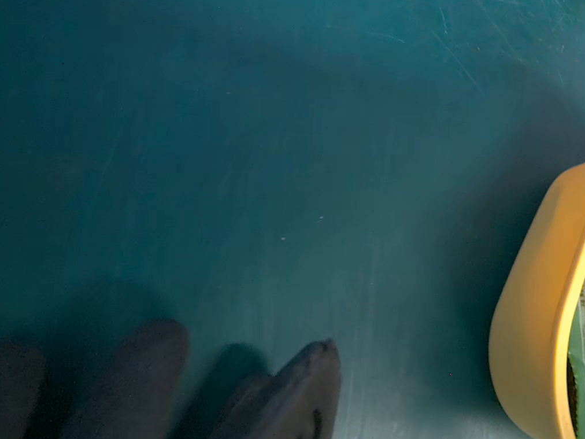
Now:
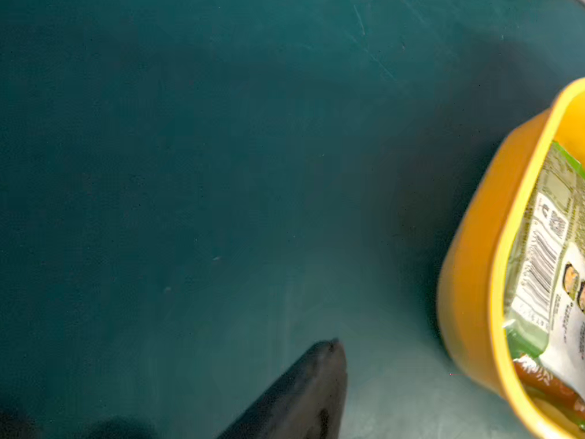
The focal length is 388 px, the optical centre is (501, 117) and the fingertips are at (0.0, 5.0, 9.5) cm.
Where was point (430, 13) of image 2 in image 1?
[502, 19]
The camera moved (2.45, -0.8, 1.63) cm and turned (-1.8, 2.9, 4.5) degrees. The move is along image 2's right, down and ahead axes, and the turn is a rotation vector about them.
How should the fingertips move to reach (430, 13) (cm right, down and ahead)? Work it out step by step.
Same point in image 1: (502, 19)
Lens distortion: small
Without the rotation = (502, 19) rotated by (1.8, -2.9, -4.5) degrees = (474, 7)
Parallax in x = 474 - 430 = 44 px
Pixels from centre = 474 - 501 = -27 px
Depth = (focal length × move right - pixels from centre × move ahead) / parallax = (388 × 2.45 - (-27) × 1.63) / 44 = (950.6 - (-44.01)) / 44 = 994.61 / 44 = 22.6 cm
Right of the camera ≈ -4.1 cm
Down from the camera ≈ -5.7 cm
From the fingertips = (right, down, depth) - fingertips = (-4.1, -5.7, 22.6) - (0.0, 5.0, 9.5) = (-4.1, -10.7, 13.1) cm
Between the fingers? no
